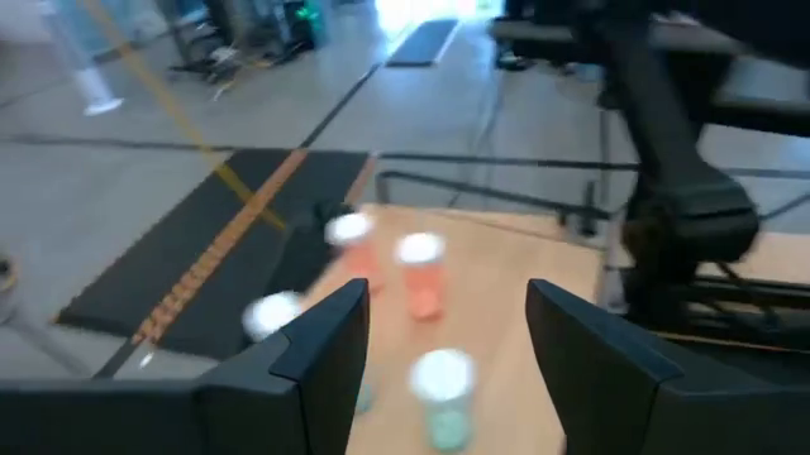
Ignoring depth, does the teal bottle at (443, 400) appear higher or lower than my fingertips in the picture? lower
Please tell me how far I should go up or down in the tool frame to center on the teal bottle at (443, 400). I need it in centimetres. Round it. down by 7 cm
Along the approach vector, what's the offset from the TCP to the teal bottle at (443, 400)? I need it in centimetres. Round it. 4 cm
